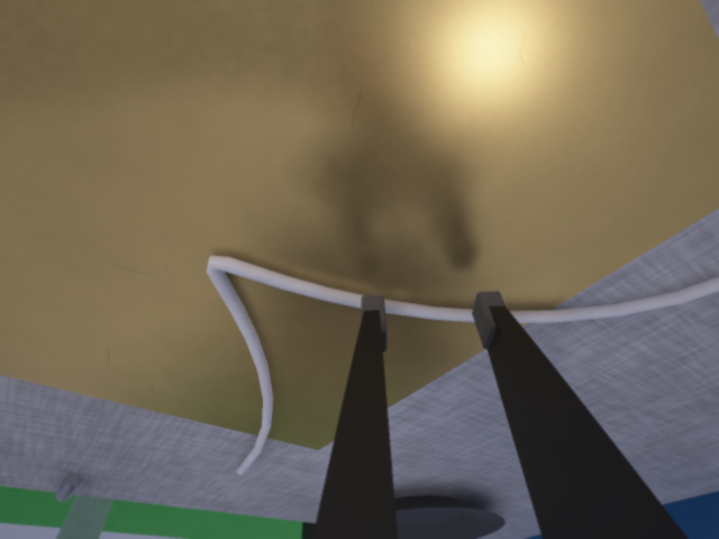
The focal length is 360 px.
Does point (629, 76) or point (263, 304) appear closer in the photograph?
point (629, 76)

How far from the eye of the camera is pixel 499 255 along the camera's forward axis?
12.9 cm

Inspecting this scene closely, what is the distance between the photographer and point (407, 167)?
104mm

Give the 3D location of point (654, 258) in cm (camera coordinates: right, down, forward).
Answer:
(11.1, -0.4, 13.4)

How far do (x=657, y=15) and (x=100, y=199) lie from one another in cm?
15.2

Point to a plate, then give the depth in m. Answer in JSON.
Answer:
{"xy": [443, 519], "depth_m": 0.380}

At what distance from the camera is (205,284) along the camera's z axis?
13.3 cm

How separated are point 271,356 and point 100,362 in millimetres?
78

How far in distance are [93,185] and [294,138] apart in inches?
2.42

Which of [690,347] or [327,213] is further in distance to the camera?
[690,347]

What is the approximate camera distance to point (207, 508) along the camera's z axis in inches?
13.00

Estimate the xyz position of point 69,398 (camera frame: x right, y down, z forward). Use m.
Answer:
(-0.151, 0.067, 0.185)

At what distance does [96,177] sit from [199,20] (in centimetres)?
5.5

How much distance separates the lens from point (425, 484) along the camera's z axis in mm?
309

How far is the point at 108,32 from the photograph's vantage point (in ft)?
0.258

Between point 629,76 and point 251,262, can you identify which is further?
point 251,262

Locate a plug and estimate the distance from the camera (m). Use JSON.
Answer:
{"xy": [67, 487], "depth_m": 0.249}

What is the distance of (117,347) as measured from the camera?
157mm

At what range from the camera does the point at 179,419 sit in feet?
0.678
